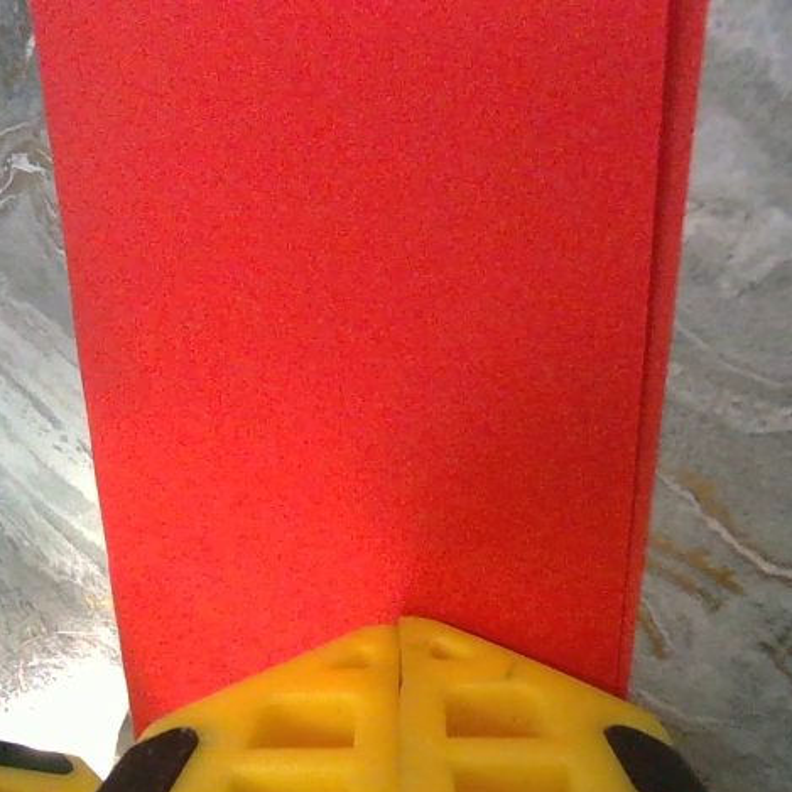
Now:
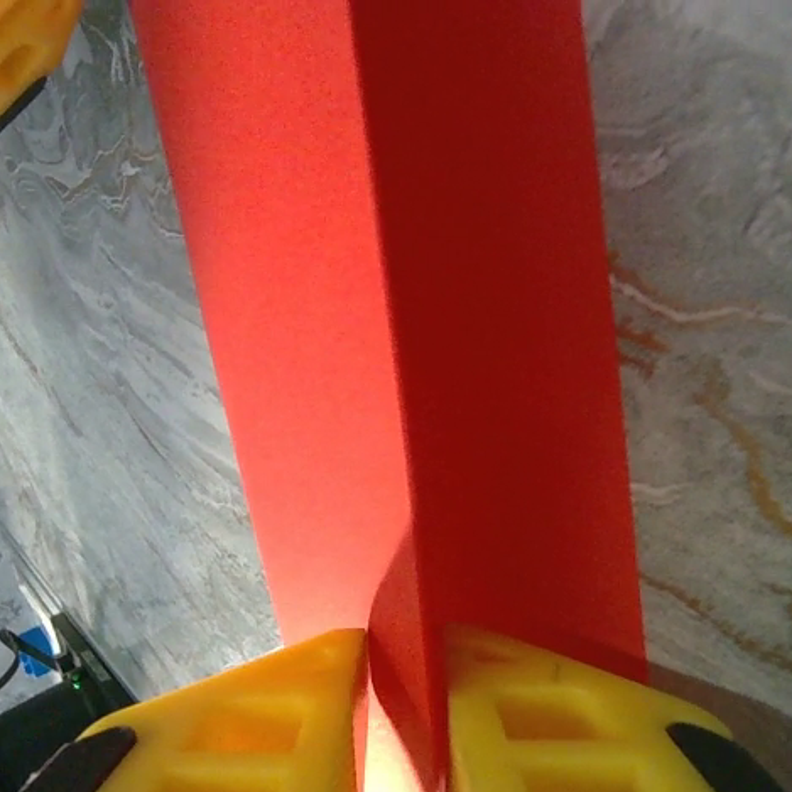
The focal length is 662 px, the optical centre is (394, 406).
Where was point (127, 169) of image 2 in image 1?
[21, 163]
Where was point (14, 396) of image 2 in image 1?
out of view
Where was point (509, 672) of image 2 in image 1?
on the gripper
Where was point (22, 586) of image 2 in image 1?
out of view
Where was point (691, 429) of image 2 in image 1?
[745, 669]
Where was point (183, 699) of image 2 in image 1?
on the gripper
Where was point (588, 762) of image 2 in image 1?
on the gripper
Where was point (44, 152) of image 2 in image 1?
out of view
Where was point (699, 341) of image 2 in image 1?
[780, 594]
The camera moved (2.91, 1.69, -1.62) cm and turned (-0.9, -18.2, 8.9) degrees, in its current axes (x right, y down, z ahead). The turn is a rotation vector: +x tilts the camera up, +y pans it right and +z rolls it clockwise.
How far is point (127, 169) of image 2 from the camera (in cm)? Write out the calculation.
In image 1: (21, 163)
Lens distortion: small
Corrected for the turn = (21, 163) rotated by (0.9, 18.2, -8.9) degrees = (233, 220)
Shift in x = 233 - 127 = 106 px
Pixels from centre = 233 - 394 = -161 px
Depth = (focal length * move right - pixels from centre * move ahead) / shift = (662 * 2.91 - (-161) * (-1.62)) / 106 = (1926.42 - 260.82) / 106 = 1665.6 / 106 = 15.7 cm
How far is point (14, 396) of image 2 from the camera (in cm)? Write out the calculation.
In image 1: out of view, so can't triangulate
Depth: about 37.4 cm
